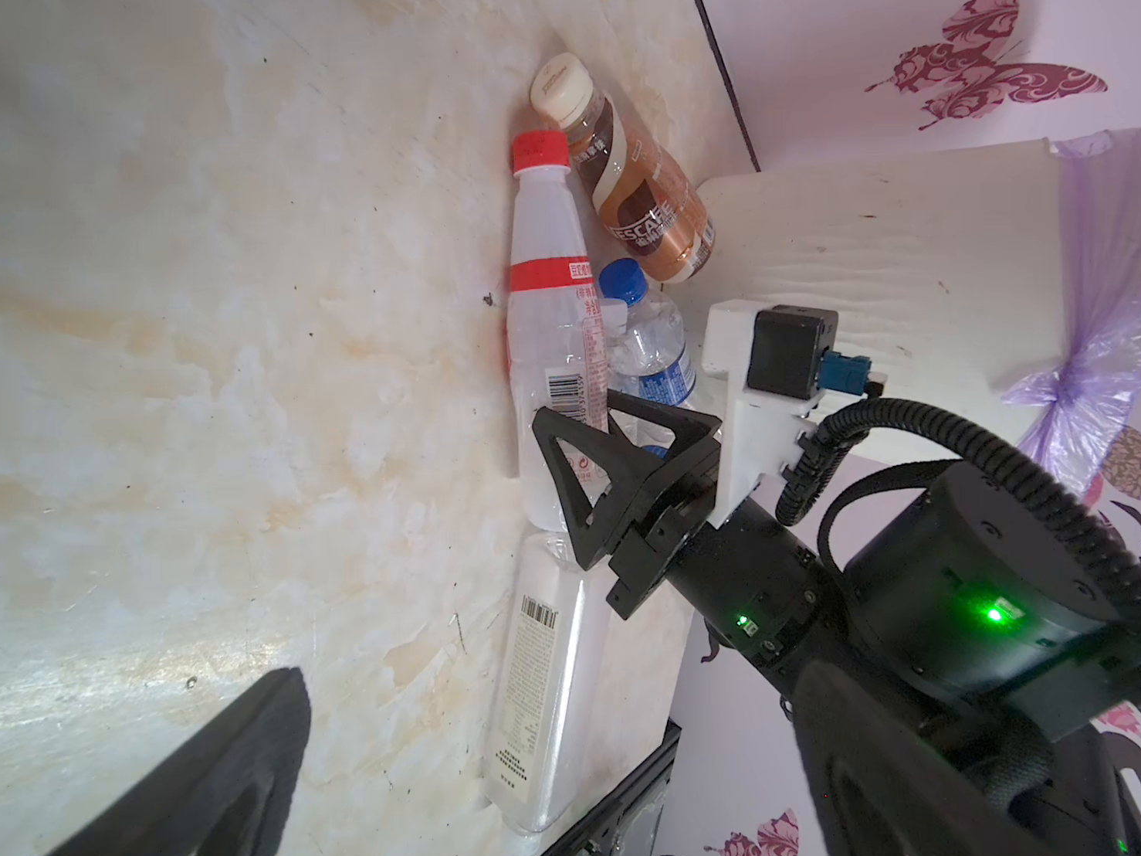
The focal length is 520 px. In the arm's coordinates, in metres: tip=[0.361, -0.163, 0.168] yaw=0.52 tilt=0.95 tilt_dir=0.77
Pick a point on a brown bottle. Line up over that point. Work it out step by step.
Brown bottle: pixel (644, 199)
Where the gripper would land: (186, 486)
Offset right in the image ≈ 0.244 m
Offset up in the image ≈ 0.104 m
Image right, in the arm's axes = (cos(yaw), sin(yaw)) = (cos(0.52), sin(0.52)) = (0.868, 0.497)
Image up, in the arm's axes = (-sin(yaw), cos(yaw)) = (-0.497, 0.868)
Move = offset right · image right + offset up · image up = 0.244 · (0.868, 0.497) + 0.104 · (-0.497, 0.868) = (0.160, 0.212) m
Target = tip + move = (0.361, -0.163) + (0.160, 0.212) = (0.521, 0.049) m
Distance to move = √(0.160² + 0.212²) = 0.266 m
Lined up before the move (within 0.02 m)? 0.266 ≥ 0.02, so no
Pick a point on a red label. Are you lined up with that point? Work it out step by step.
Red label: pixel (541, 273)
Where the gripper would land: (186, 486)
Offset right in the image ≈ 0.168 m
Offset up in the image ≈ 0.065 m
Image right, in the arm's axes = (cos(yaw), sin(yaw)) = (cos(0.52), sin(0.52)) = (0.868, 0.497)
Image up, in the arm's axes = (-sin(yaw), cos(yaw)) = (-0.497, 0.868)
Move = offset right · image right + offset up · image up = 0.168 · (0.868, 0.497) + 0.065 · (-0.497, 0.868) = (0.114, 0.140) m
Target = tip + move = (0.361, -0.163) + (0.114, 0.140) = (0.475, -0.023) m
Distance to move = √(0.114² + 0.140²) = 0.181 m
Lined up (within 0.02 m)? 0.181 ≥ 0.02, so no
